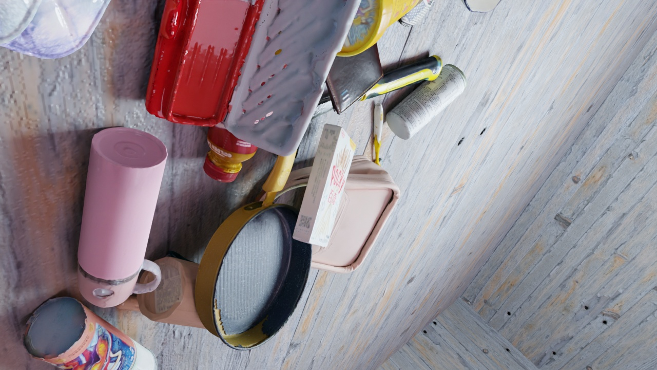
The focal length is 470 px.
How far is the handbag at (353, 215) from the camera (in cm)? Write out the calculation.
Edge pixels: (354, 156), (353, 270)
Real size parallel to the image plane ~ 18.1 cm
Size in the image = sqrt((354 - 353)**2 + (270 - 156)**2) = 114 px
Distance = focal length * real size / size in the image = 470 * 18.1 / 114 = 74.6 cm
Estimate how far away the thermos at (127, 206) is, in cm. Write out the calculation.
Edge pixels: (126, 127), (117, 305)
Real size parallel to the image plane ~ 18.2 cm
Size in the image = sqrt((126 - 117)**2 + (305 - 127)**2) = 178 px
Distance = focal length * real size / size in the image = 470 * 18.2 / 178 = 48.1 cm
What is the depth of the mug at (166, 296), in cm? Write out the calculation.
Edge pixels: (116, 307), (195, 307)
Real size parallel to the image plane ~ 10.5 cm
Size in the image = 195 - 116 = 79 px
Distance = focal length * real size / size in the image = 470 * 10.5 / 79 = 62.5 cm
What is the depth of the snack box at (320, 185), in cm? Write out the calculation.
Edge pixels: (340, 127), (308, 244)
Real size parallel to the image plane ~ 16.5 cm
Size in the image = sqrt((340 - 308)**2 + (244 - 127)**2) = 121 px
Distance = focal length * real size / size in the image = 470 * 16.5 / 121 = 64.1 cm
